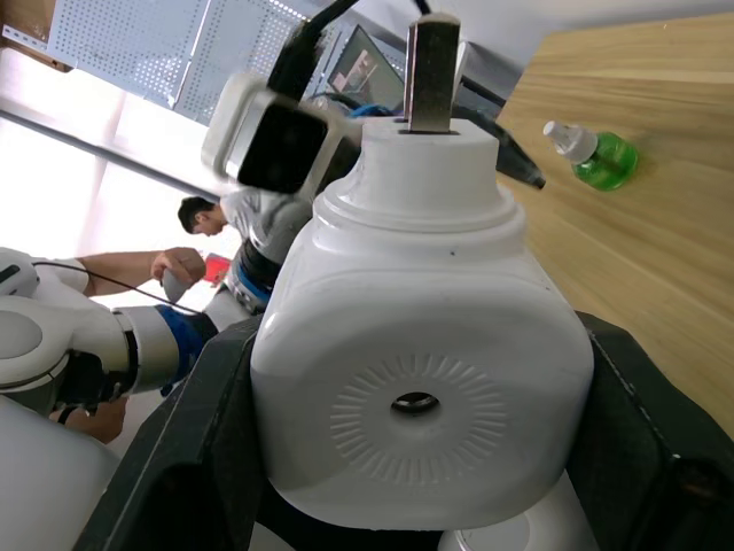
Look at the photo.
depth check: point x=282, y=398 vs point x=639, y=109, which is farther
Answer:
point x=639, y=109
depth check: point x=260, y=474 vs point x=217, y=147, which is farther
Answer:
point x=217, y=147
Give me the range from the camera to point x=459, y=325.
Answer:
6.6cm
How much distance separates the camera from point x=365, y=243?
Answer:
7.1cm
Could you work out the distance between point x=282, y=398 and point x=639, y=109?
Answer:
42.9cm
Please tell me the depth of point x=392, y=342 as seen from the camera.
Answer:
6.7cm
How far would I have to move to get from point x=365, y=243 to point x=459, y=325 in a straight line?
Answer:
1.9cm
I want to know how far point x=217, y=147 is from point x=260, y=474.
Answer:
14.8cm
